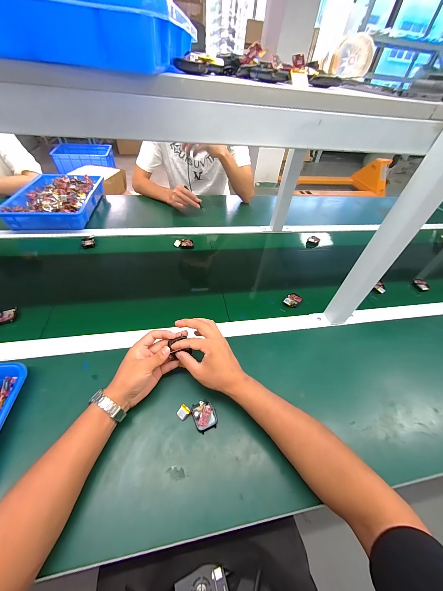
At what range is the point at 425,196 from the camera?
0.324 m

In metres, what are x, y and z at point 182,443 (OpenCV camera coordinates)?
(-0.063, 0.239, 0.359)

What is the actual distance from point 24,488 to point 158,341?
0.234m

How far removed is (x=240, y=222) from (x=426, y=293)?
2.301 feet

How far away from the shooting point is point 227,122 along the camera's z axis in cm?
25.3

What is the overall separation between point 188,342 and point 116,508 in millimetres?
238

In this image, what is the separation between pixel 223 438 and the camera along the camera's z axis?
36.8 centimetres

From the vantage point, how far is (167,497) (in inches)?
12.39

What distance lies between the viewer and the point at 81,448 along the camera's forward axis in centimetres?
30.0

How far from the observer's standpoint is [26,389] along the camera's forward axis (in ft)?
1.237

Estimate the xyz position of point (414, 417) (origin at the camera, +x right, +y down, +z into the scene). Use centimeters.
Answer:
(36.0, 22.7, 41.5)

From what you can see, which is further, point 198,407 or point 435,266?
point 435,266

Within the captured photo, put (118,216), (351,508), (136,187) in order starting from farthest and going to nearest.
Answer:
1. (136,187)
2. (118,216)
3. (351,508)

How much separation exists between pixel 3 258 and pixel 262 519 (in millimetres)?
1409

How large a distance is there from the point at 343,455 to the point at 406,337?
1.245 ft

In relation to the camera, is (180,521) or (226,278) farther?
(226,278)

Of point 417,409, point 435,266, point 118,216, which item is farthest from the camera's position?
point 435,266

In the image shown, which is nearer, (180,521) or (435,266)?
(180,521)

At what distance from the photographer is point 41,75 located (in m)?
0.206

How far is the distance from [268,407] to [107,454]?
9.99 inches

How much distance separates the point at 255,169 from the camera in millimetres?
2529

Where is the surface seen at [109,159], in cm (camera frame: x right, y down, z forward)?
(-113.7, -137.5, 225.3)

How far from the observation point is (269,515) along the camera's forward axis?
0.306 meters
